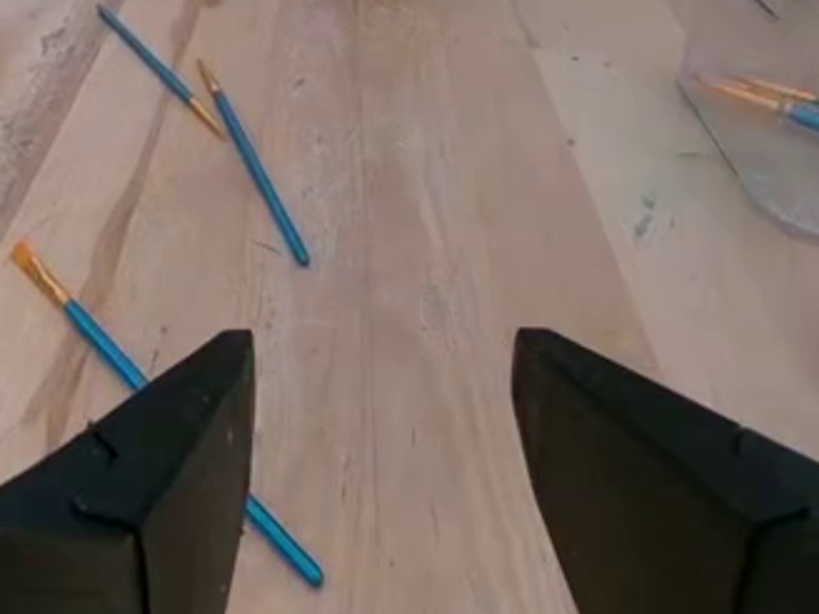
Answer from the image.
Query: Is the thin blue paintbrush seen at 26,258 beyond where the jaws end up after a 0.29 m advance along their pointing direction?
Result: No
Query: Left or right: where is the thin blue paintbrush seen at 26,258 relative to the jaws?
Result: Left
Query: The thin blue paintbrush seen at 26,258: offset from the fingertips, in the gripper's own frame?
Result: Left by 0.116 m, then down by 0.063 m, then forward by 0.182 m
